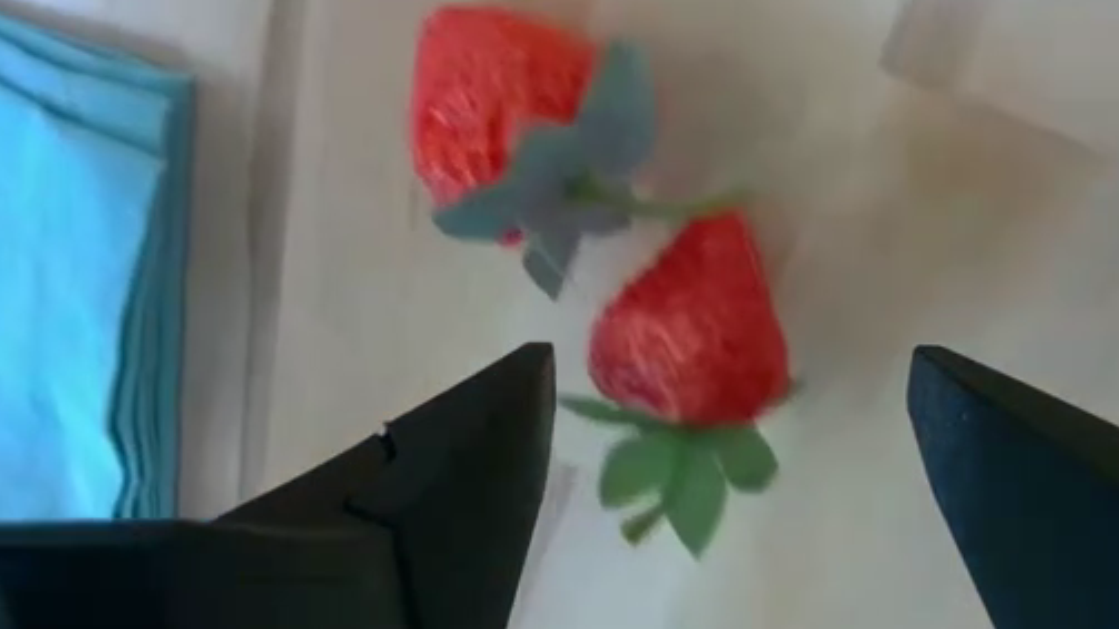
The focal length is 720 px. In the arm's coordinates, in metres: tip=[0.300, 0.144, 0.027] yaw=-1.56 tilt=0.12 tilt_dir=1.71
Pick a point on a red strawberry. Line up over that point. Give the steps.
Red strawberry: pixel (690, 336)
Spot straight below the gripper: (736, 370)
Gap right in the picture ≈ -0.007 m
Gap up in the picture ≈ 0.005 m
Picture right, in the arm's axes = (cos(yaw), sin(yaw)) = (cos(-1.56), sin(-1.56)) = (0.011, -1.000)
Picture up, in the arm's axes = (-sin(yaw), cos(yaw)) = (1.000, 0.011)
Move = gap right * picture right + gap up * picture up = -0.007 * (0.011, -1.000) + 0.005 * (1.000, 0.011) = (0.005, 0.007) m
New position = tip + move = (0.300, 0.144) + (0.005, 0.007) = (0.305, 0.151) m
Distance to move = sqrt(0.005^2 + 0.007^2) = 0.009 m
Lined up before moving (within 0.02 m)? 0.009 < 0.02, so yes
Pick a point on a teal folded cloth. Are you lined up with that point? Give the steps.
Teal folded cloth: pixel (63, 265)
Spot straight below the gripper: (736, 370)
Gap right in the picture ≈ -0.123 m
Gap up in the picture ≈ 0.008 m
Picture right, in the arm's axes = (cos(yaw), sin(yaw)) = (cos(-1.56), sin(-1.56)) = (0.011, -1.000)
Picture up, in the arm's axes = (-sin(yaw), cos(yaw)) = (1.000, 0.011)
Move = gap right * picture right + gap up * picture up = -0.123 * (0.011, -1.000) + 0.008 * (1.000, 0.011) = (0.007, 0.123) m
New position = tip + move = (0.300, 0.144) + (0.007, 0.123) = (0.307, 0.267) m
Distance to move = sqrt(0.007^2 + 0.123^2) = 0.123 m
Lined up (within 0.02 m)? 0.123 >= 0.02, so no
